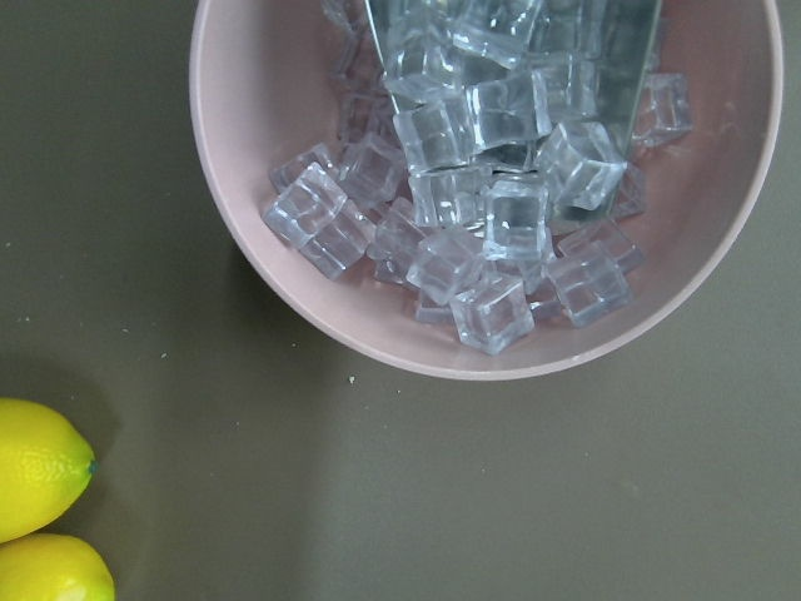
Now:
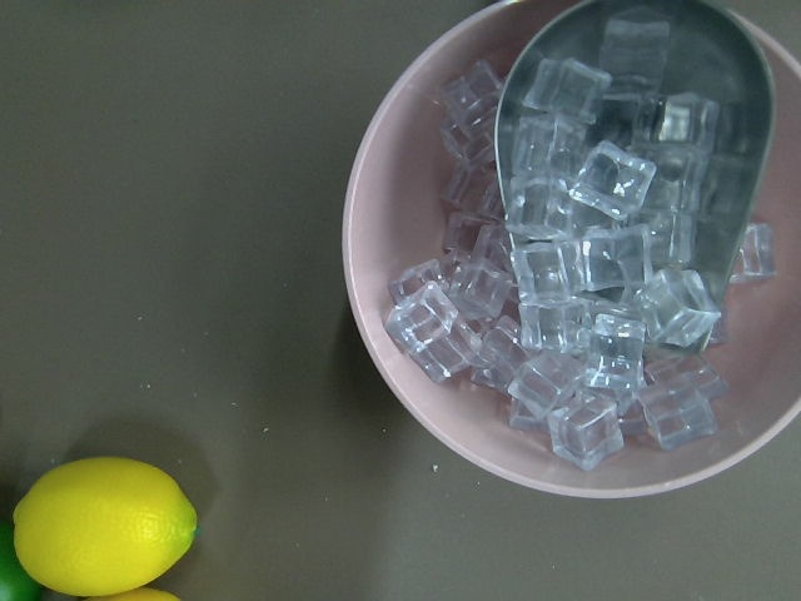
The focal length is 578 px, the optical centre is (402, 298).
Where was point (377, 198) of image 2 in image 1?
[238, 66]
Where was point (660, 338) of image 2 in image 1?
[562, 200]
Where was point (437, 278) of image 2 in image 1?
[323, 162]
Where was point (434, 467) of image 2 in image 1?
[351, 379]
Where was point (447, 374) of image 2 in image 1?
[342, 269]
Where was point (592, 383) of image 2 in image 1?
[493, 258]
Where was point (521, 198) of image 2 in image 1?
[400, 53]
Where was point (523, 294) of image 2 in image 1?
[413, 166]
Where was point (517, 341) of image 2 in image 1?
[412, 221]
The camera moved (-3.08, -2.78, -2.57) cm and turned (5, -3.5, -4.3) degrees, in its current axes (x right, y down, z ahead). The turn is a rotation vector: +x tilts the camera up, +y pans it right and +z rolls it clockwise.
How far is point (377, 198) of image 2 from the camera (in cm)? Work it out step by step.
In image 1: (238, 66)
Lens distortion: small
With the camera's turn undone = (238, 66) rotated by (-5, 3.5, 4.3) degrees = (295, 116)
Disparity in x = 295 - 377 = -82 px
Pixels from centre = 295 - 402 = -107 px
Depth = (focal length * move right - pixels from centre * move ahead) / disparity = (578 * (-3.08) - (-107) * (-2.57)) / (-82) = (-1780.24 - 274.99) / (-82) = -2055.23 / (-82) = 25.1 cm
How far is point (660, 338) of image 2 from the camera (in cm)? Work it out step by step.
In image 1: (562, 200)
Lens distortion: small
With the camera's turn undone = (562, 200) rotated by (-5, 3.5, 4.3) degrees = (604, 264)
Disparity in y = 264 - 338 = -74 px
Pixels from centre = 264 - 298 = -34 px
Depth = (focal length * move down - pixels from centre * move ahead) / disparity = (578 * (-2.78) - (-34) * (-2.57)) / (-74) = (-1606.84 - 87.38) / (-74) = -1694.22 / (-74) = 22.9 cm
